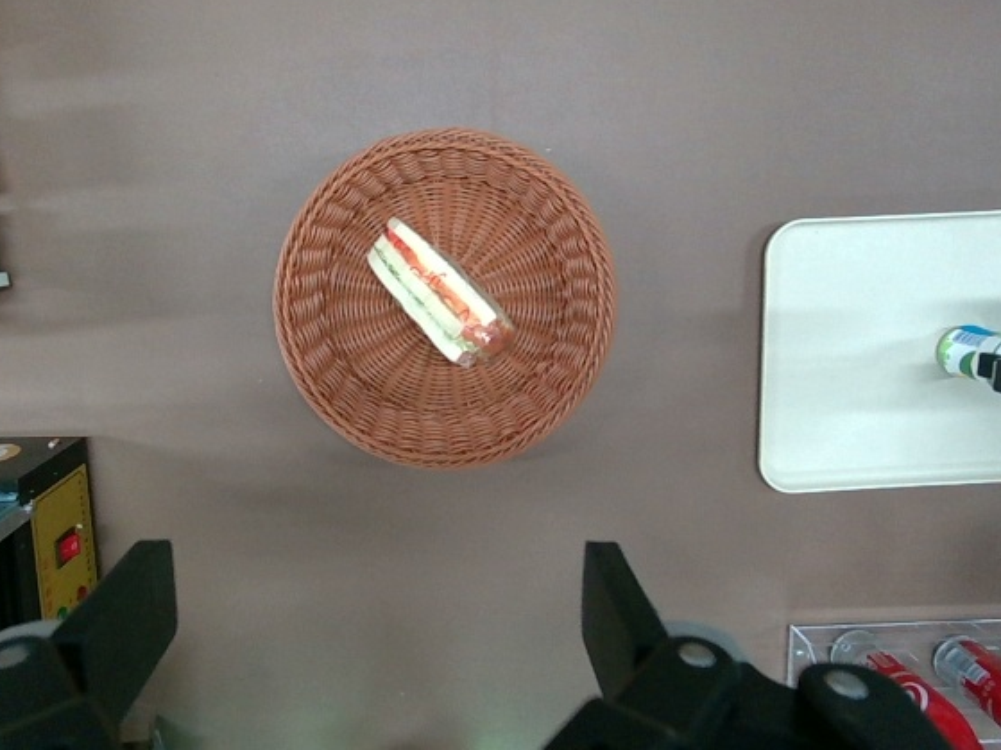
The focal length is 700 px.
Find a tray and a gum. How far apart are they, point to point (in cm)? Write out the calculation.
Tray: pixel (860, 357), depth ~ 63.8 cm
Gum: pixel (966, 351), depth ~ 59.4 cm
Gap across the image ~ 6.4 cm
Depth gap = 63.8 - 59.4 = 4.4 cm
Total distance = sqrt(gap across the image**2 + depth gap**2) = sqrt(6.4**2 + 4.4**2) = 7.8 cm
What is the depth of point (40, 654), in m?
0.099
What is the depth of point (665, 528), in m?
0.664
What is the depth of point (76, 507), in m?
0.615
